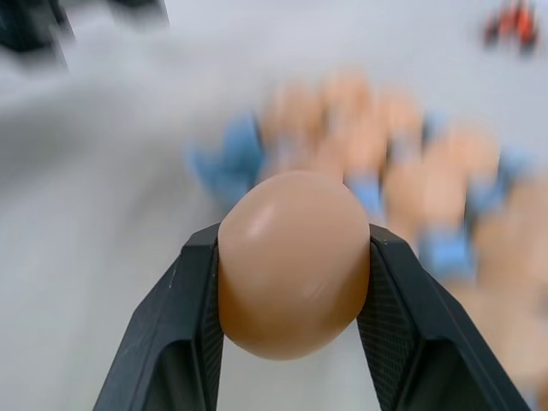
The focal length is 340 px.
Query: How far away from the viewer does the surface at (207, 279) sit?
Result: 6.6 cm.
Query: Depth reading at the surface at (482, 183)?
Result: 18.4 cm.
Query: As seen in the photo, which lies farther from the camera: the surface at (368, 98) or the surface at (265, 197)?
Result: The surface at (368, 98).
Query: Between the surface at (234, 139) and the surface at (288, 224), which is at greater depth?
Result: The surface at (234, 139).
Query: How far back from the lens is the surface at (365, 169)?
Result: 18.8 cm.
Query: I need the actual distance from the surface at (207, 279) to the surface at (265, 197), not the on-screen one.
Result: 2.5 cm.
